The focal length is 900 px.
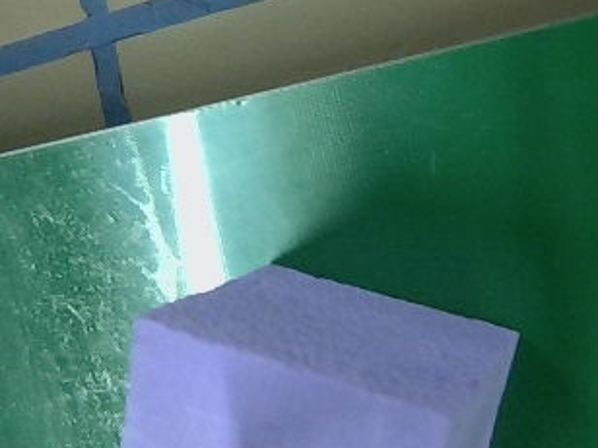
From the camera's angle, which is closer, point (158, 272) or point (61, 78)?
point (158, 272)

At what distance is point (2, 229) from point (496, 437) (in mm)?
136

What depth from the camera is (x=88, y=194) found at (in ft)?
0.748

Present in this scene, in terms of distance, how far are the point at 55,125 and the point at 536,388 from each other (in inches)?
7.62

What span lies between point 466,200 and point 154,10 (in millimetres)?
145

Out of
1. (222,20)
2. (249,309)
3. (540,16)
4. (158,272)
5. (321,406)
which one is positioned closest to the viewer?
(321,406)

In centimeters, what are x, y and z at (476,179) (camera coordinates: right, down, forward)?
(3.8, -1.0, 19.3)

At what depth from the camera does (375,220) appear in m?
0.202

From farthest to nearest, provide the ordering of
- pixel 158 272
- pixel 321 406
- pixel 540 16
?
pixel 540 16, pixel 158 272, pixel 321 406

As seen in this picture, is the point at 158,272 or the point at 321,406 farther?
the point at 158,272

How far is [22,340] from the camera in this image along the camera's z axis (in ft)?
0.790

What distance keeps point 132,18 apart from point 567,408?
0.615 feet

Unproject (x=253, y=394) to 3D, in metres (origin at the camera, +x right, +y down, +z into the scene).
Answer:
(-0.008, 0.030, 0.159)

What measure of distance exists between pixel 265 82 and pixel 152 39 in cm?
4.2

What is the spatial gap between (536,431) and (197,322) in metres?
0.080

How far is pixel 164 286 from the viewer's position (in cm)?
22.3

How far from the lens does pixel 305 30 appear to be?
10.85 inches

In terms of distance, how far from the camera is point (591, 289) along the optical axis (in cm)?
18.8

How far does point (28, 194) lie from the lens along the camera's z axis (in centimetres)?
23.4

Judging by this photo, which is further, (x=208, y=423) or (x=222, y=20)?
(x=222, y=20)

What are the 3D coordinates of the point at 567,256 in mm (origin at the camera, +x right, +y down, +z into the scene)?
(57, 7, 188)

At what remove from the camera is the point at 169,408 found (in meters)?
0.166

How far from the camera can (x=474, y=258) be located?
0.195m
